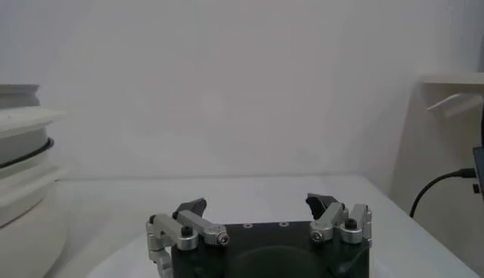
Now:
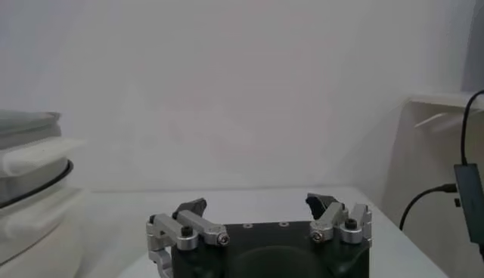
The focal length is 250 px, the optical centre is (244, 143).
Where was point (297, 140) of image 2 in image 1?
[300, 124]
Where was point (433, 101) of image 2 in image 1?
[449, 80]
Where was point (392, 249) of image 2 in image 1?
[403, 237]
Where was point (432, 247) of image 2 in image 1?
[443, 238]
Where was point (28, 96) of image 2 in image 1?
[15, 76]
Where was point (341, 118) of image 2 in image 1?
[347, 100]
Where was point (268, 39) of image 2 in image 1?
[270, 14]
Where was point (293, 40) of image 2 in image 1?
[296, 15]
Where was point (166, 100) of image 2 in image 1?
[161, 81]
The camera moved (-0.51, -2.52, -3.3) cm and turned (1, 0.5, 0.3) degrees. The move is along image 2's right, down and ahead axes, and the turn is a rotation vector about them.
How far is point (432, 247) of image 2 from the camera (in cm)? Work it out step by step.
Same point in image 1: (443, 238)
Lens distortion: small
With the camera's turn undone = (443, 238) rotated by (-1, -0.5, -0.3) degrees = (441, 241)
Shift in x = 441 - 432 = 9 px, too small to triangulate
Estimated depth: about 59.0 cm
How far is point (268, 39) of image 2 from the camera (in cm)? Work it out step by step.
Same point in image 1: (270, 14)
Lens distortion: small
With the camera's turn undone = (270, 14) rotated by (-1, -0.5, -0.3) degrees = (267, 19)
Shift in y = 19 - 39 = -20 px
Pixels from centre = 19 - 143 = -124 px
Depth = (focal length * move down - pixels from centre * move ahead) / shift = (250 * (-2.52) - (-124) * (-3.3)) / (-20) = (-630 - 409.2) / (-20) = -1039.2 / (-20) = 52.0 cm
